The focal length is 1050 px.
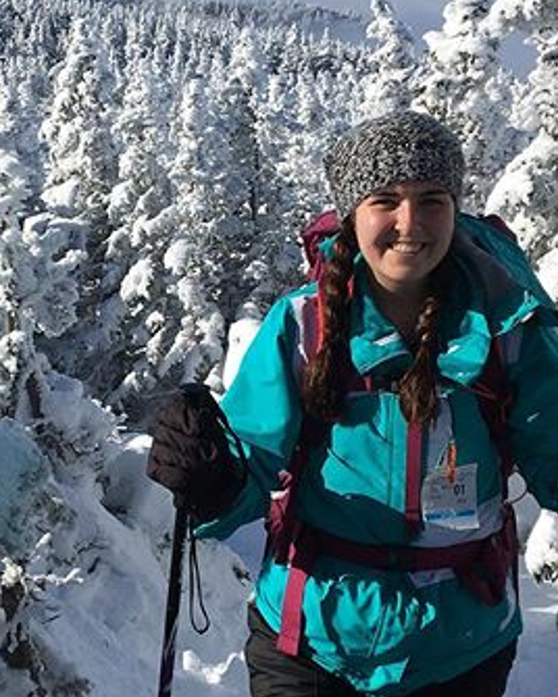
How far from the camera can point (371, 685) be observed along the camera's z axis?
3670mm

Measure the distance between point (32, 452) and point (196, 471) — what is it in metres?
2.47

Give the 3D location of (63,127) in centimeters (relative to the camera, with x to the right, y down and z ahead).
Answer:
(-936, -954, 4485)

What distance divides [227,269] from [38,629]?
98.9 feet

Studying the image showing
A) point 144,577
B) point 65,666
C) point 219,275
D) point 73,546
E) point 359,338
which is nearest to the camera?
point 359,338

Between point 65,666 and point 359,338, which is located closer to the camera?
point 359,338

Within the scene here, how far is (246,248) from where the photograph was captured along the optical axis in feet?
122

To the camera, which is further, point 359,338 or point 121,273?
point 121,273

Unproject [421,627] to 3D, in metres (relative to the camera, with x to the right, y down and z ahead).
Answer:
(0.48, 0.96, 3.65)

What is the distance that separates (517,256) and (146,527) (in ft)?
31.2

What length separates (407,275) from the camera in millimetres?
3628

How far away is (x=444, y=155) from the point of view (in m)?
3.69

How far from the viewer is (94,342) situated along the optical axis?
3654 centimetres

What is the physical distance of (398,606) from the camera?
11.9 feet

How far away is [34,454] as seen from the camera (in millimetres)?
5676

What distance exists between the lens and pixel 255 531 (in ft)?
52.1

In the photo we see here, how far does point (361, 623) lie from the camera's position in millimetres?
3632

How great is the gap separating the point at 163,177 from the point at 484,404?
36.5 meters

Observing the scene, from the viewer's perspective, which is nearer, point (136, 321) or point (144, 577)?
point (144, 577)

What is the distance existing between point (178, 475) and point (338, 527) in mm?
639

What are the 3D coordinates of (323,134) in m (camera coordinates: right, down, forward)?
(2.62, -13.15, 65.31)

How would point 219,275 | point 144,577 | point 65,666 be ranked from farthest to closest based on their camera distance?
point 219,275 → point 144,577 → point 65,666

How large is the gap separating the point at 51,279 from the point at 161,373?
21657mm
